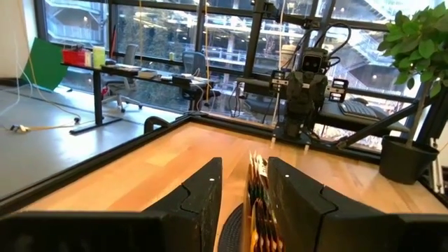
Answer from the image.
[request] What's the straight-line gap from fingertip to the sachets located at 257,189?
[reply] About 20.1 cm.
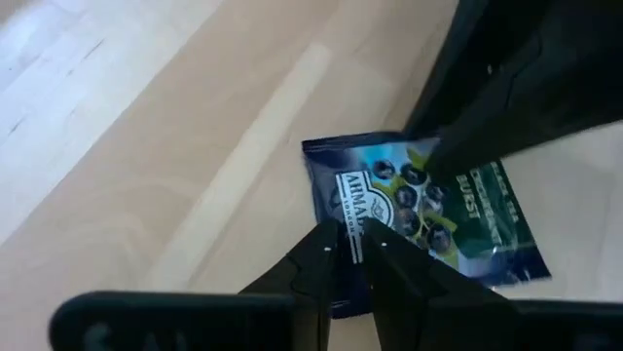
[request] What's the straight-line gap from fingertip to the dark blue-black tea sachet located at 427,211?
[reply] About 3.0 cm.
